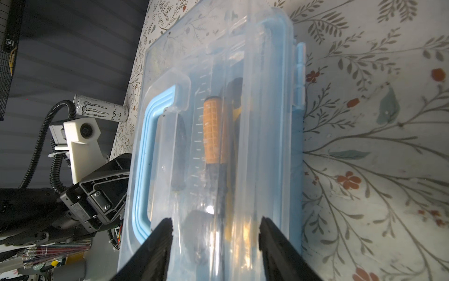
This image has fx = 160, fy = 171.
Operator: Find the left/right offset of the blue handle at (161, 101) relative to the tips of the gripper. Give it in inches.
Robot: It comes to 1.9 inches left.
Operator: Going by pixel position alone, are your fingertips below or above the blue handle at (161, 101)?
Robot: The fingertips appear below the blue handle at (161, 101) in the picture.
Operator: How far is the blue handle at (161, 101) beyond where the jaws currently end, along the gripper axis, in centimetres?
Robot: About 8.0 centimetres, forward only.
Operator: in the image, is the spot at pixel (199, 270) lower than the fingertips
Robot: Yes.
